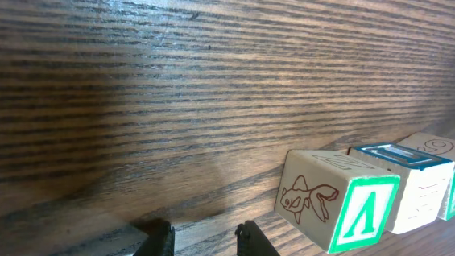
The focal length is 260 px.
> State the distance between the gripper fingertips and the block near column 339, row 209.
The block near column 339, row 209 is 4.9 centimetres away.
